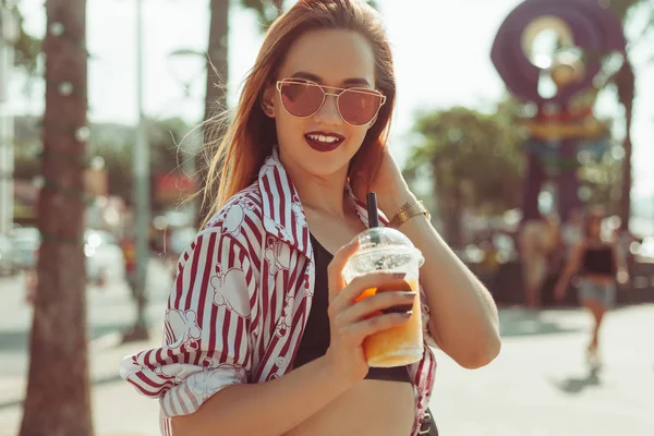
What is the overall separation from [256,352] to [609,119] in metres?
53.9

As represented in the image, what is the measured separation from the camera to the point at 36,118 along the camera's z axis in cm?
632

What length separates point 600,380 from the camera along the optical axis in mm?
9516

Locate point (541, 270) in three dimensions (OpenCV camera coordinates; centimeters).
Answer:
(403, 100, 1802)

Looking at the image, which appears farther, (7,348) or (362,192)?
(7,348)

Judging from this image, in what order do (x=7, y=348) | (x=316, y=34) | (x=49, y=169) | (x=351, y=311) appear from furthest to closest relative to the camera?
(x=7, y=348)
(x=49, y=169)
(x=316, y=34)
(x=351, y=311)

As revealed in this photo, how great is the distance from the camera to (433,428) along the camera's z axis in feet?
7.18

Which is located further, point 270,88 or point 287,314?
point 270,88

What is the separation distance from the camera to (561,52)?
23062 millimetres

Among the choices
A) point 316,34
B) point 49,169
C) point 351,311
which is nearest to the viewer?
point 351,311

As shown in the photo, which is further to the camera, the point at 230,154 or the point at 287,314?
the point at 230,154

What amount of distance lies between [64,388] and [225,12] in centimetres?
278

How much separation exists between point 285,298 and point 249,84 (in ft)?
1.94

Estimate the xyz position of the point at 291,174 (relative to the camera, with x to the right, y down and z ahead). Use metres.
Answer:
(-0.08, -0.10, 2.21)

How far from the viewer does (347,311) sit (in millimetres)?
1661

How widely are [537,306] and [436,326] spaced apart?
54.6 ft

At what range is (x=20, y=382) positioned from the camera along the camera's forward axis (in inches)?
405

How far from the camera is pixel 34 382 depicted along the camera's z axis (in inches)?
243

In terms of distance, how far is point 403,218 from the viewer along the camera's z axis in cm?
236

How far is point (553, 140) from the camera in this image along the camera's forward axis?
22.6 m

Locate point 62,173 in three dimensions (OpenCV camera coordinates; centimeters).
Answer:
(-166, -28, 600)

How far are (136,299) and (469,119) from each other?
1478 inches

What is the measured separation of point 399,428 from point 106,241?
34.4m
